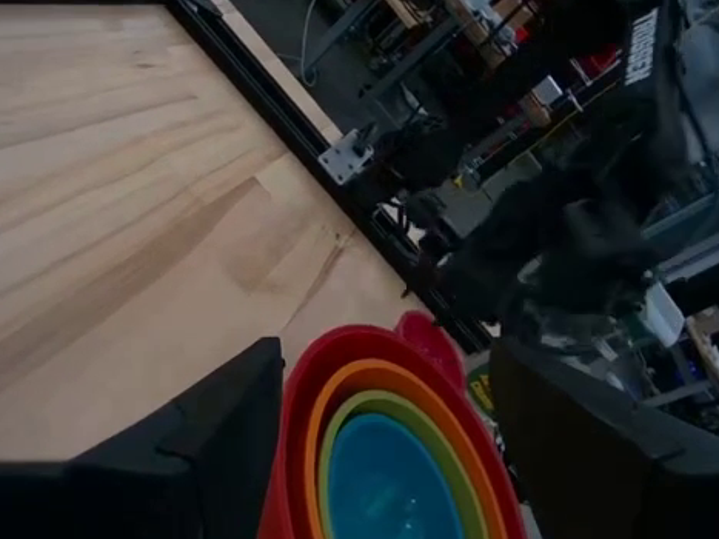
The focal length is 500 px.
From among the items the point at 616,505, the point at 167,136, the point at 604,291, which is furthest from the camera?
the point at 167,136

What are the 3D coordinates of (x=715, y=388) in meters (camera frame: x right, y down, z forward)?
(2.258, 0.758, 3.175)

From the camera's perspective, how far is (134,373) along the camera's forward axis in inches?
13.87

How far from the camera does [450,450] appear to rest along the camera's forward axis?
0.428m

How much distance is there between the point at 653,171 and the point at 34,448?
47.6 cm

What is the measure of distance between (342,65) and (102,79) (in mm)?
3324

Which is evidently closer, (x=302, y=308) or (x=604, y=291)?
(x=604, y=291)

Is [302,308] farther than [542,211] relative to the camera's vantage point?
Yes

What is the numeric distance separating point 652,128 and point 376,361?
0.285 m

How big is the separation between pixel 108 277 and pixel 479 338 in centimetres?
54.9

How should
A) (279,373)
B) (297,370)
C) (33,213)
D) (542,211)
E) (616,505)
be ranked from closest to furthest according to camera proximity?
(616,505)
(279,373)
(297,370)
(33,213)
(542,211)

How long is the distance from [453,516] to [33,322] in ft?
1.127

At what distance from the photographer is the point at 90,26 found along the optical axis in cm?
52.0

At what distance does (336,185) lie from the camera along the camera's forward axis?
0.729 meters

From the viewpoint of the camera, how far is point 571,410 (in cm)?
7.5

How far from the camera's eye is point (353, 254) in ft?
2.254

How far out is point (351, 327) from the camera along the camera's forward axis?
15.29 inches

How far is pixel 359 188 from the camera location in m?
0.733

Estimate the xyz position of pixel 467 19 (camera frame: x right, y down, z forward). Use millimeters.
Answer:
(565, -1314, 2637)

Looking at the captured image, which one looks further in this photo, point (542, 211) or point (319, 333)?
point (319, 333)

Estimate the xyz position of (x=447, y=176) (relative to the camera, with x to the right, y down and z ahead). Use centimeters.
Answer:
(11.7, -12.4, 67.0)

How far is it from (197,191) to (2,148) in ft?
0.583

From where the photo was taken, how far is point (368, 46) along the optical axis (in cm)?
362.8
